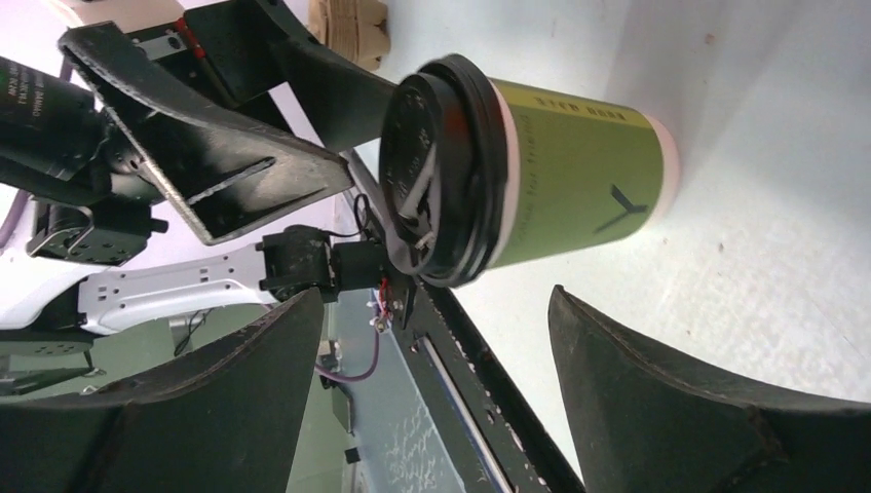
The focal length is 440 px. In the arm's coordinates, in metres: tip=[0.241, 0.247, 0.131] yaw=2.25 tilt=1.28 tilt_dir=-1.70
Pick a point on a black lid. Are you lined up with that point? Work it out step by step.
Black lid: at (443, 172)
Where the gripper would land if lowered vertically: (684, 270)
Offset right in the image ≈ 0.000 m
Offset up in the image ≈ 0.042 m
Image right, in the arm's axes = (cos(yaw), sin(yaw)) = (cos(2.25), sin(2.25)) = (-0.628, 0.778)
Image up, in the arm's axes = (-sin(yaw), cos(yaw)) = (-0.778, -0.628)
Move = offset right × image right + offset up × image up = 0.000 × (-0.628, 0.778) + 0.042 × (-0.778, -0.628) = (-0.033, -0.026) m
Goal = tip + move = (0.241, 0.247) + (-0.033, -0.026) = (0.208, 0.221) m
Distance to move = √((-0.033)² + (-0.026)²) = 0.042 m
Lined up (within 0.02 m)? 0.042 ≥ 0.02, so no
